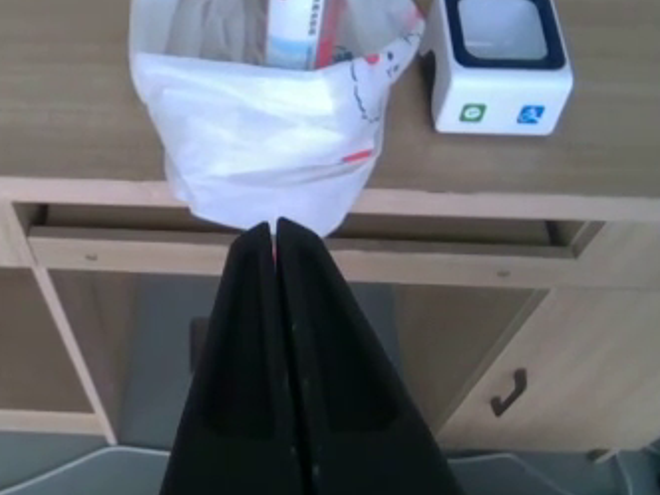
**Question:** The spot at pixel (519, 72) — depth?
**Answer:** 50.5 cm

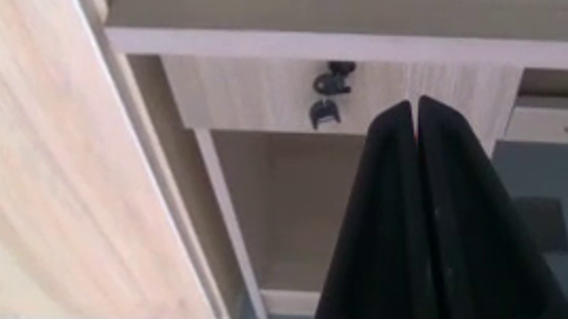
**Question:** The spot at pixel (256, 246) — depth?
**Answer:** 91.9 cm

